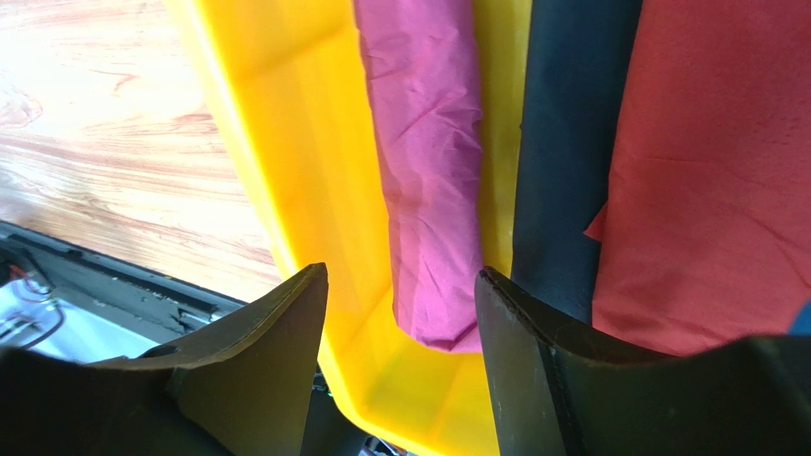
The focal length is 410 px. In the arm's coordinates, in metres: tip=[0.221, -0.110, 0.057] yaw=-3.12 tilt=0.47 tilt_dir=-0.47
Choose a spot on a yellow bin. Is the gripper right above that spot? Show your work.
Yellow bin: pixel (274, 52)
Where the gripper would land: (412, 252)
Offset right in the picture ≈ -0.037 m
Offset up in the picture ≈ 0.074 m
Picture right, in the arm's axes = (cos(yaw), sin(yaw)) = (cos(-3.12), sin(-3.12)) = (-1.000, -0.022)
Picture up, in the arm's axes = (-sin(yaw), cos(yaw)) = (0.022, -1.000)
Move = offset right × picture right + offset up × picture up = -0.037 × (-1.000, -0.022) + 0.074 × (0.022, -1.000) = (0.039, -0.073) m
Goal = tip + move = (0.221, -0.110) + (0.039, -0.073) = (0.260, -0.183) m
Distance to move = √(0.039² + (-0.073)²) = 0.083 m
Lined up (within 0.02 m)? 0.083 ≥ 0.02, so no
